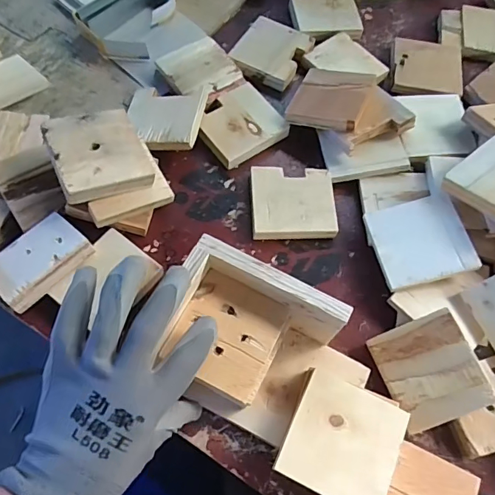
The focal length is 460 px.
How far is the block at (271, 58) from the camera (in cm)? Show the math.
Endpoints: (239, 39), (295, 75)
Actual size ≈ 8.8 cm
Apparent size = √((295 - 239)² + (75 - 39)²) = 67 px
Distance from the camera = focal length · actual size / apparent size = 460 · 8.8 / 67 = 60.4 cm
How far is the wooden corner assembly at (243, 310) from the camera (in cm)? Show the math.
Endpoints: (184, 262), (333, 338)
Actual size ≈ 14.7 cm
Apparent size = √((333 - 184)² + (338 - 262)²) = 167 px
Distance from the camera = focal length · actual size / apparent size = 460 · 14.7 / 167 = 40.5 cm
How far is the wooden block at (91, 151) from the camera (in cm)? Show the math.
Endpoints: (54, 170), (144, 146)
Actual size ≈ 9.5 cm
Apparent size = √((144 - 54)² + (170 - 146)²) = 93 px
Distance from the camera = focal length · actual size / apparent size = 460 · 9.5 / 93 = 47.0 cm
